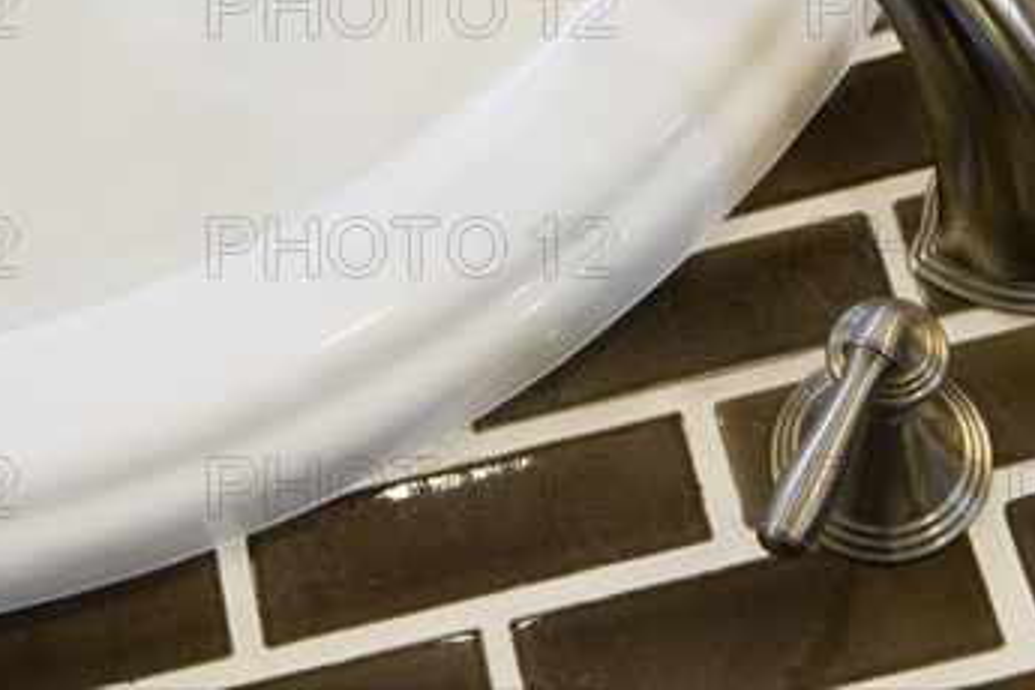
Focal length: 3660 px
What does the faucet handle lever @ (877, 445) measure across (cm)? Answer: 5.3
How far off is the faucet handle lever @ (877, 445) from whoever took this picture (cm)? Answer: 89.2
